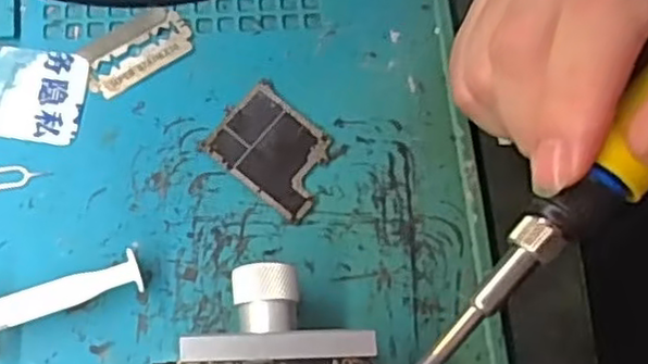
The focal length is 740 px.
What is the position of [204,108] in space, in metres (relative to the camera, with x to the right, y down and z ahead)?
(-0.043, -0.026, 0.263)

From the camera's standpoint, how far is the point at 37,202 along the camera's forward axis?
23.9cm

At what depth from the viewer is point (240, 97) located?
0.267 meters

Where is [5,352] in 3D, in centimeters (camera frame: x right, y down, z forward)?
(-10.2, 5.5, 22.0)

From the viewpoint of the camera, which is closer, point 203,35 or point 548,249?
point 548,249

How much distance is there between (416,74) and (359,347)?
0.368 feet

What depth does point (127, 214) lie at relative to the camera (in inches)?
9.61

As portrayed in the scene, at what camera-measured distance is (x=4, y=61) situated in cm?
25.2

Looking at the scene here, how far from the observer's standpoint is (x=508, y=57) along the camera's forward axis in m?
0.213

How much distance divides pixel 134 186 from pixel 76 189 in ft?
0.065

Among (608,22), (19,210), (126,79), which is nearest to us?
(608,22)

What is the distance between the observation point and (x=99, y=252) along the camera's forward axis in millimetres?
238

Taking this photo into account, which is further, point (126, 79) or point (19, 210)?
point (126, 79)

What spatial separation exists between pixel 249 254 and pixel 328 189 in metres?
0.037

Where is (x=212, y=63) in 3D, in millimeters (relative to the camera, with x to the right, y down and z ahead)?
(-41, -43, 269)

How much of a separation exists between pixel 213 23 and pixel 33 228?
3.96 inches

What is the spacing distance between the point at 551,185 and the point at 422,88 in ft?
0.294

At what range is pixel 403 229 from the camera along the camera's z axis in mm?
263

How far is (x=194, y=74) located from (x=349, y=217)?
75 millimetres

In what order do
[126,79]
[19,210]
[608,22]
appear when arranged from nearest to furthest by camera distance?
[608,22]
[19,210]
[126,79]

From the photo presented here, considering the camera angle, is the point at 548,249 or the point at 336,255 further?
the point at 336,255

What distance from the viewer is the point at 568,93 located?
0.651ft

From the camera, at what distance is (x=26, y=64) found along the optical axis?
253mm
